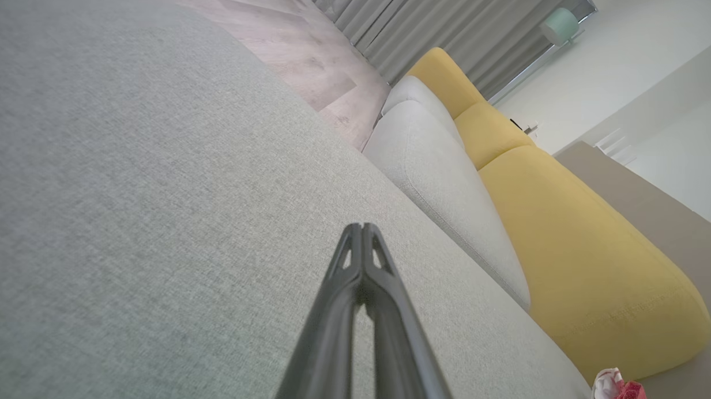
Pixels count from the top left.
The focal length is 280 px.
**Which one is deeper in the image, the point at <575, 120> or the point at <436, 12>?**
the point at <436, 12>

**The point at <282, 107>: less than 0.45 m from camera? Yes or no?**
yes

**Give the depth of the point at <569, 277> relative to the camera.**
0.78 m

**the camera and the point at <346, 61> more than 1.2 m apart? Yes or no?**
yes

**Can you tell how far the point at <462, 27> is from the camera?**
3.06 m

